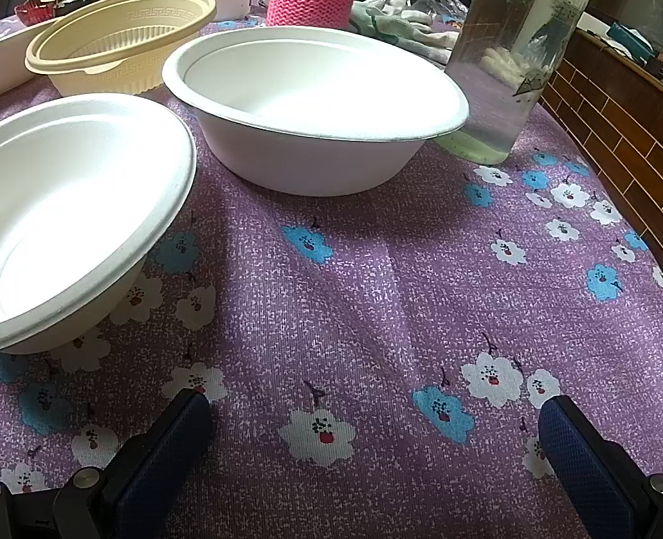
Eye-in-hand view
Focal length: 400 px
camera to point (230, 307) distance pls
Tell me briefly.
I'd estimate 5.6 inches.
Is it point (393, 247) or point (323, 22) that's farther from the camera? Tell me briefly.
Point (323, 22) is the more distant one.
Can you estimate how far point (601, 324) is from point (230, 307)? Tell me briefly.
About 6.9 inches.
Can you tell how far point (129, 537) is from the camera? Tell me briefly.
About 2.3 inches.
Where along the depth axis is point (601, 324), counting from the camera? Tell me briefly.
Somewhere near 6.5 inches.
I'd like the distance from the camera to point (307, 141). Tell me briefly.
Maybe 5.5 inches.
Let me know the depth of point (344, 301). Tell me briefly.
Somewhere near 6.0 inches.
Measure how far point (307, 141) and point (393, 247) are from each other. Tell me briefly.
About 2.6 inches, straight-line.
